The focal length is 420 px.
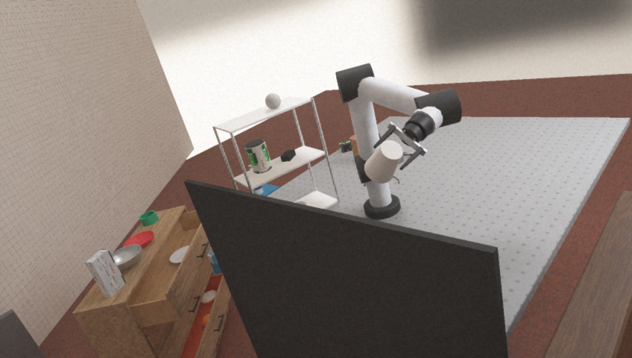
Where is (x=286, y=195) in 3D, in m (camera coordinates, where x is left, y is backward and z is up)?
(0.129, -1.836, -0.070)

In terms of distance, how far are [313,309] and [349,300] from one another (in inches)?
8.47

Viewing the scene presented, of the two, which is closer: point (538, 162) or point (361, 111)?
point (361, 111)

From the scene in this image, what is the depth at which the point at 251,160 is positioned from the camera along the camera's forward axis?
1.522m

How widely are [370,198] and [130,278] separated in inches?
44.75

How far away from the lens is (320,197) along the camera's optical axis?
171.2 cm

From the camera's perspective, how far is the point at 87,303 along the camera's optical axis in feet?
5.726

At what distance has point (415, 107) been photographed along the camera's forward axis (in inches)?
46.02

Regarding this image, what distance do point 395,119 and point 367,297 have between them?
1469 mm

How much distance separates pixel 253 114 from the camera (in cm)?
149.1

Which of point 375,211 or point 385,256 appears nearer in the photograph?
point 385,256

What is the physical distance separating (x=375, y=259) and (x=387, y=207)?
445mm

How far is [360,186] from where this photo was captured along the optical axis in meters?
1.724

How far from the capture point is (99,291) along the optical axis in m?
1.814

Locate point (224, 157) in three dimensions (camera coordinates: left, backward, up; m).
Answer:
(0.333, -1.526, 0.078)

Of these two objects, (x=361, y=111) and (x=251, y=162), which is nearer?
(x=361, y=111)

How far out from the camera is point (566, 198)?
1.286 meters
